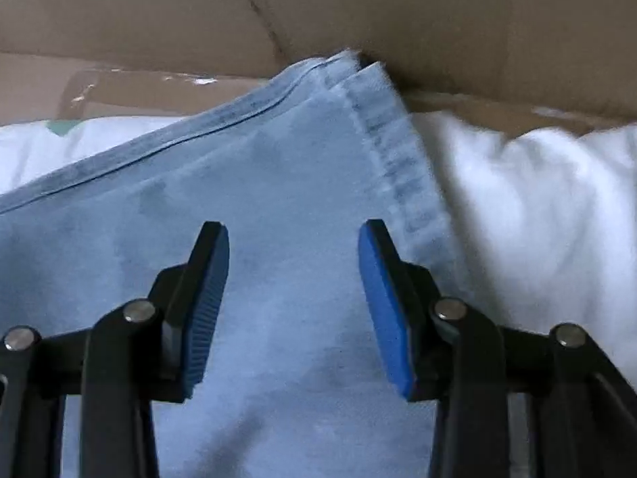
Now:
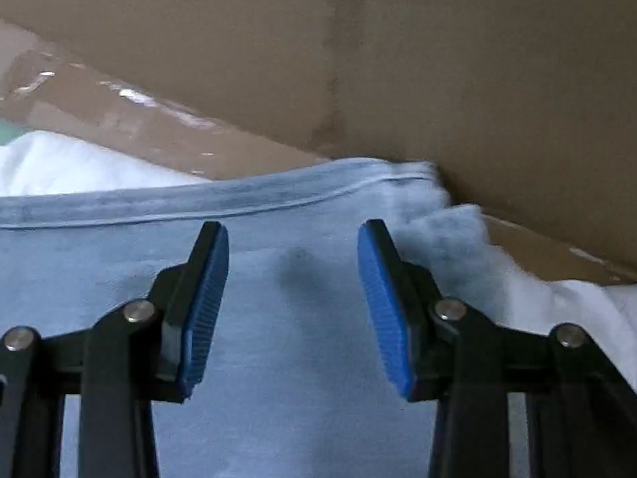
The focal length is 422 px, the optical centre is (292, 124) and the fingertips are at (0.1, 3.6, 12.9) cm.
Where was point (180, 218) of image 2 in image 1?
[185, 139]
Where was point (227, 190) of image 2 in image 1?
[217, 112]
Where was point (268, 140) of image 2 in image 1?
[252, 80]
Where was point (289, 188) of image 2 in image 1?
[257, 99]
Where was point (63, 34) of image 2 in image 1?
[98, 50]
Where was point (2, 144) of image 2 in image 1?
[63, 135]
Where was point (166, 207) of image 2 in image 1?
[174, 135]
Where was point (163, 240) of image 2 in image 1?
[175, 160]
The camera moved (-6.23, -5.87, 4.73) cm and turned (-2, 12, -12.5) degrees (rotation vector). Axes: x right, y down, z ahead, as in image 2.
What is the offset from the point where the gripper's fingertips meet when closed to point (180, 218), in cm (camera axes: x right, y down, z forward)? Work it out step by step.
Match in image 1: (185, 139)
Lens distortion: small
Corrected for the turn = (185, 139) rotated by (2, -12, 12.5) degrees = (86, 89)
Shift in y = 89 − 218 = -129 px
Pixels from centre = 89 − 124 = -35 px
Depth = (focal length × move down − pixels from centre × move ahead) ÷ shift = (422 × (-5.87) − (-35) × 4.73) ÷ (-129) = (-2477.14 − (-165.55)) ÷ (-129) = -2311.59 ÷ (-129) = 17.9 cm
Right of the camera ≈ -4.9 cm
Down from the camera ≈ 4.2 cm
From the fingertips = (right, down, depth) − fingertips = (-4.9, 4.2, 17.9) − (0.1, 3.6, 12.9) = (-5.0, 0.6, 5.0) cm
Would closing now pinch that exact spot? no
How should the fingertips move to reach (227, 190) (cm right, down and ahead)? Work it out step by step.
Match in image 1: (217, 112)
Lens distortion: small
Corrected for the turn = (217, 112) rotated by (2, -12, 12.5) degrees = (128, 69)
Shift in y = 69 − 190 = -121 px
Pixels from centre = 69 − 124 = -55 px
Depth = (focal length × move down − pixels from centre × move ahead) ÷ shift = (422 × (-5.87) − (-55) × 4.73) ÷ (-121) = (-2477.14 − (-260.15)) ÷ (-121) = -2216.99 ÷ (-121) = 18.3 cm
Right of the camera = (x − centre x) × depth ÷ focal length = (227 − 292) × 18.3 ÷ 422 = -2.8 cm
Down from the camera = (y − centre y) × depth ÷ focal length = (190 − 124) × 18.3 ÷ 422 = 2.9 cm
From the fingertips = (right, down, depth) − fingertips = (-2.8, 2.9, 18.3) − (0.1, 3.6, 12.9) = (-2.9, -0.7, 5.4) cm
Would closing now pinch that exact spot? no
